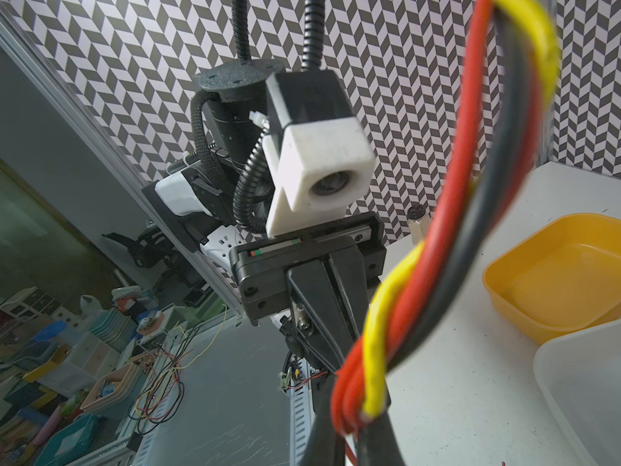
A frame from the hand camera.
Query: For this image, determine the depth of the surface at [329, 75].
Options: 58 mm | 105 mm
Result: 105 mm
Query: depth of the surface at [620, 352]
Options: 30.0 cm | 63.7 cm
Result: 30.0 cm
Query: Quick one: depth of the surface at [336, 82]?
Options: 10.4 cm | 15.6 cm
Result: 10.4 cm
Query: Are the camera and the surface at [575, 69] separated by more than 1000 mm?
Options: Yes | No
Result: No
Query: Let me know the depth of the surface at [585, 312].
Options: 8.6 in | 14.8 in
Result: 14.8 in
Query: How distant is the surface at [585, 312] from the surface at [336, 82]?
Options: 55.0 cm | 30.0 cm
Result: 55.0 cm
